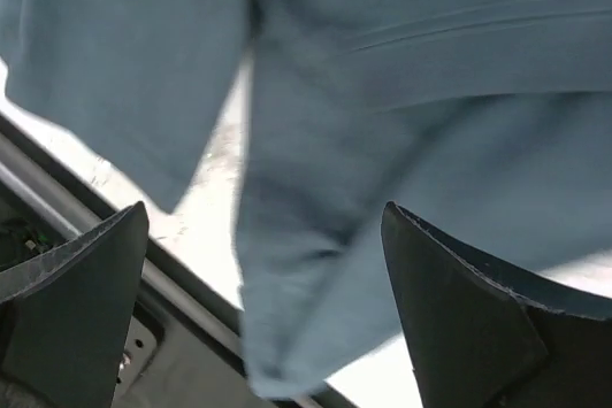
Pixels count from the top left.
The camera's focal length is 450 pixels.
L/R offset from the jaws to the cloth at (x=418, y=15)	right 2.3 inches
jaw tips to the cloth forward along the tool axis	2.8 inches
